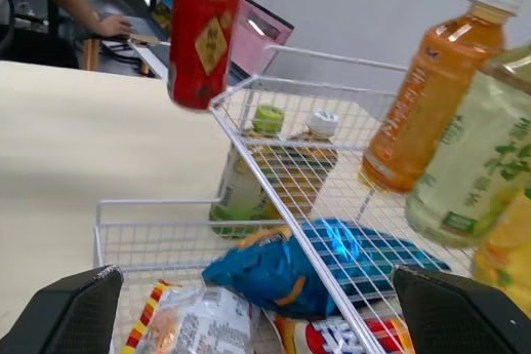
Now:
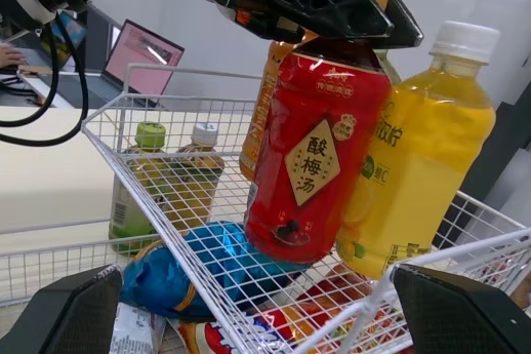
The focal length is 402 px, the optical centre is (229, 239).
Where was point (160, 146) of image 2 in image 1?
[277, 132]
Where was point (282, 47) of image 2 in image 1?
[440, 38]
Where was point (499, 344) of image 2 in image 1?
on the gripper
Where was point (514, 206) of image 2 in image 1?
out of view
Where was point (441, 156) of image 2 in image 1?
out of view
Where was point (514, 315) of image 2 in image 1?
on the gripper
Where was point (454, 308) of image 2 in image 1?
on the gripper
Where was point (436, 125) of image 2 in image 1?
out of view
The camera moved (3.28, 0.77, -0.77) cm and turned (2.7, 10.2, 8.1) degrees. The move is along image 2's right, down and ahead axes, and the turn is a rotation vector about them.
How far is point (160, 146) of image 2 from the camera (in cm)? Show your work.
Match in image 1: (277, 132)
Lens distortion: small
Without the rotation = (277, 132) rotated by (-2.7, -10.2, -8.1) degrees = (191, 152)
Parallax in x = 191 − 160 = 31 px
Pixels from centre = 191 − 229 = -38 px
Depth = (focal length × move right − pixels from centre × move ahead) / parallax = (402 × 3.28 − (-38) × (-0.77)) / 31 = (1318.56 − 29.26) / 31 = 1289.3 / 31 = 41.6 cm
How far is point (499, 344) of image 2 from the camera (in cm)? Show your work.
Match in image 1: it moves with the camera, so can't triangulate
Estimated depth ≈ 6.5 cm
